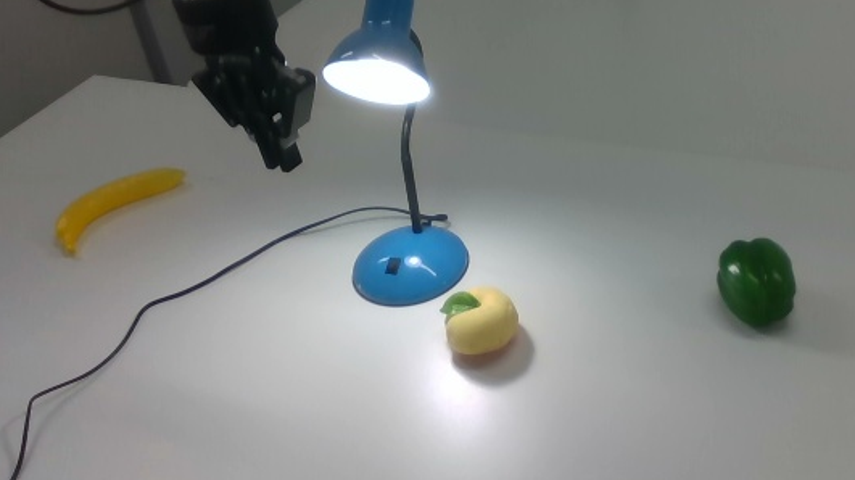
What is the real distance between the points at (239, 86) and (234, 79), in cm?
0.7
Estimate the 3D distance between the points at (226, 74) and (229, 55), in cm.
4.1
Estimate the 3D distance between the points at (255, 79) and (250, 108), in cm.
4.4
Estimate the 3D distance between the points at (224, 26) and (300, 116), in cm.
10.7
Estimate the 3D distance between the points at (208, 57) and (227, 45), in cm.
2.2
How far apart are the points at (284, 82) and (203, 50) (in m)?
0.069
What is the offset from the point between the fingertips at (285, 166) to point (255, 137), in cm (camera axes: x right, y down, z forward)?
-2.3, -2.6, -1.9
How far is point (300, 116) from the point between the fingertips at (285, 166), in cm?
6.4
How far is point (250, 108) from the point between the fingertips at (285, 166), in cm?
6.5
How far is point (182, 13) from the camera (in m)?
0.791
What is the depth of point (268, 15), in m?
0.811
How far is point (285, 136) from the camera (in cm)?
86.2
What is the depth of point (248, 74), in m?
0.824
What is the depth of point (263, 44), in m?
0.809
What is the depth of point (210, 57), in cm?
80.3
